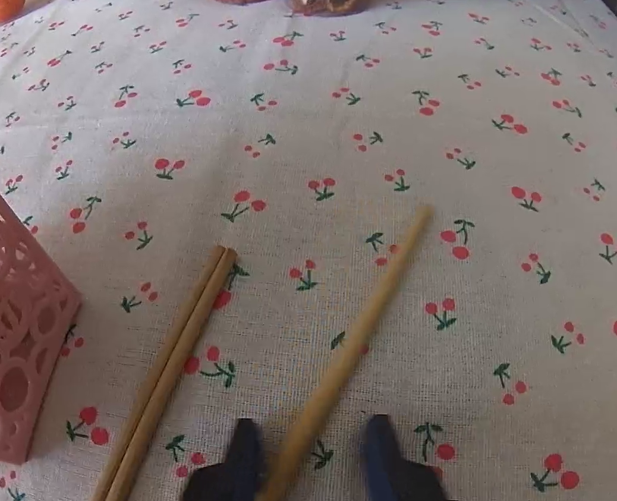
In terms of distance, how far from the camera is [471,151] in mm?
180

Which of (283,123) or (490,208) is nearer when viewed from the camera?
(490,208)

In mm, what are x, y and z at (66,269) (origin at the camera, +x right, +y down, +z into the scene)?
(-94, 5, 154)

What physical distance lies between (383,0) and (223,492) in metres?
0.287

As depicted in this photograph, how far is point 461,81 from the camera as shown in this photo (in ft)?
0.680

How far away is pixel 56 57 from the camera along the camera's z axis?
0.241 meters

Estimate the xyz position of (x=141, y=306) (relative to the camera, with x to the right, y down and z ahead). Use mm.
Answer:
(-58, 18, 144)

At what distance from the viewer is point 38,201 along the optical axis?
6.85 inches

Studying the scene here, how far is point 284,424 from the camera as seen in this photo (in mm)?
122

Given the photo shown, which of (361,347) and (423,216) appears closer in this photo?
(361,347)

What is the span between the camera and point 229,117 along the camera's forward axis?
0.194 meters

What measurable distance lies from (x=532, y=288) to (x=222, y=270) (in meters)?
0.110

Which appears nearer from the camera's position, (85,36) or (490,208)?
(490,208)

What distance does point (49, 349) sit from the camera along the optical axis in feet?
0.424

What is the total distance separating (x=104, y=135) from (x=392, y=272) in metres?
0.149

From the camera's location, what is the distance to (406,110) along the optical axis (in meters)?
0.194

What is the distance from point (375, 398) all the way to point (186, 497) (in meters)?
0.065

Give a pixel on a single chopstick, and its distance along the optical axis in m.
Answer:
(359,327), 0.138 m
